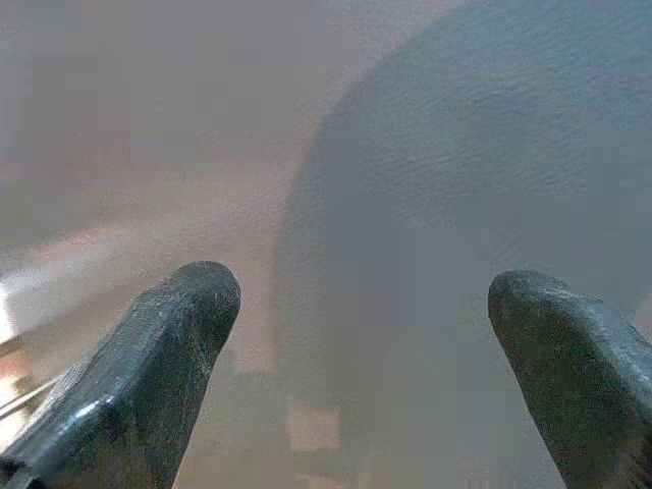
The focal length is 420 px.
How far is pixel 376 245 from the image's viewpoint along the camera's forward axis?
0.593 ft

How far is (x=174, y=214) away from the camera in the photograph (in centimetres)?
21.9

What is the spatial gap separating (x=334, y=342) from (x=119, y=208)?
0.468 ft

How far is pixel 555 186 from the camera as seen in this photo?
5.66 inches

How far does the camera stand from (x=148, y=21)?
0.185 meters

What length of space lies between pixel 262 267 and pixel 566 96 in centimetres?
14.7

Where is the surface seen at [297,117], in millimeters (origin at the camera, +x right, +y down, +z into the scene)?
(-13, -55, 174)

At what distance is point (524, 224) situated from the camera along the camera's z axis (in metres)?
0.151

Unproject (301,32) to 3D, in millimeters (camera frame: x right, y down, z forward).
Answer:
(-11, -84, 161)

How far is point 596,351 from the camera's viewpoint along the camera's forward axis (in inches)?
2.54

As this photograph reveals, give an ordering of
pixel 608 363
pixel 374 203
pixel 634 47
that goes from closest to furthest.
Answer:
pixel 608 363
pixel 634 47
pixel 374 203

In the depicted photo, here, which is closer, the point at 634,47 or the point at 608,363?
the point at 608,363

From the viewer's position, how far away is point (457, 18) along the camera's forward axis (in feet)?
0.456

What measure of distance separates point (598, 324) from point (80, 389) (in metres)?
0.079

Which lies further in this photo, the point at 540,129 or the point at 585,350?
the point at 540,129

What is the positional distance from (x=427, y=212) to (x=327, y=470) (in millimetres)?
172

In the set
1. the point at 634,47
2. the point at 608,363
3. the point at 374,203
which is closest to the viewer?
the point at 608,363

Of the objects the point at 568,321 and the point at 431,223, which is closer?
the point at 568,321

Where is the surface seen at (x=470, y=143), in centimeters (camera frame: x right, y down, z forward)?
(5.1, -3.8, 15.0)

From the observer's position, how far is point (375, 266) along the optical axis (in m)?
0.185

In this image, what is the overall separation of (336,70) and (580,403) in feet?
0.453

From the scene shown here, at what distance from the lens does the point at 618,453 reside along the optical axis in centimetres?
6.0

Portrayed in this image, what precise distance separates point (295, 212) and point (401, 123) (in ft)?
0.205
